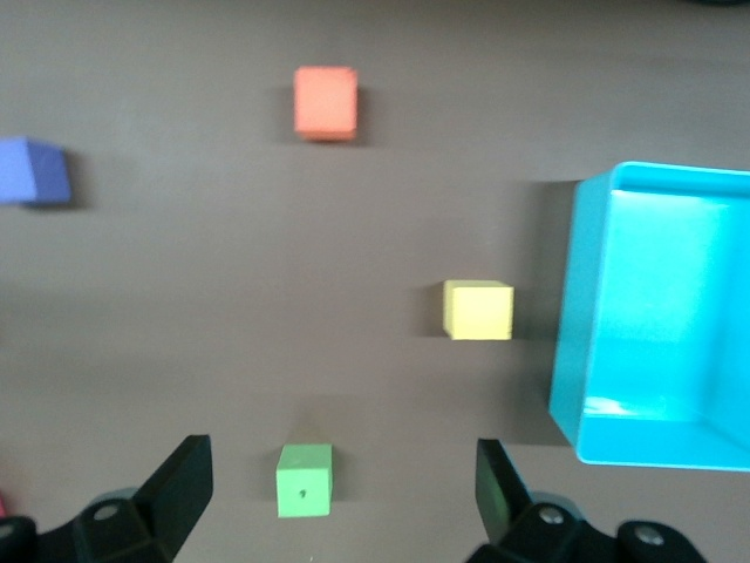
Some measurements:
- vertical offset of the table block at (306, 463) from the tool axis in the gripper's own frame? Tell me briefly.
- 19.7 centimeters down in the tool frame.
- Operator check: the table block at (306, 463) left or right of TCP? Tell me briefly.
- left
